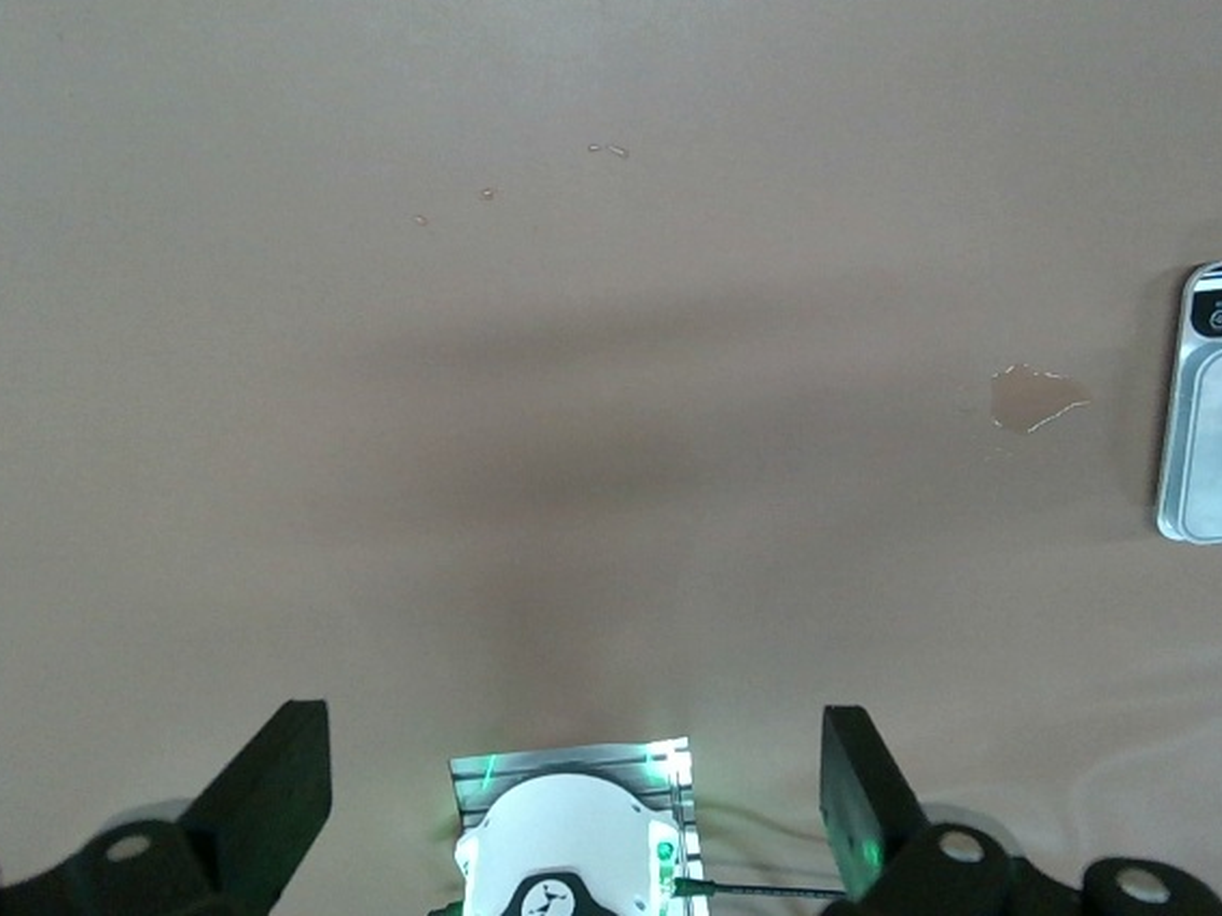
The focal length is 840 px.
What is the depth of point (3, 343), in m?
0.548
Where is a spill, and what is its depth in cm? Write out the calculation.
Pixel: (1029, 399)
Edge pixels: (993, 413), (1064, 377)
Span in the image = √((1064 − 993)² + (413 − 377)²) = 80 px
Actual span ≈ 5.4 cm
Depth = focal length × actual span / span in the image = 840 × 5.4 / 80 = 56.7 cm
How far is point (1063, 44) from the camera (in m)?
0.503
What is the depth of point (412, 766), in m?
0.678
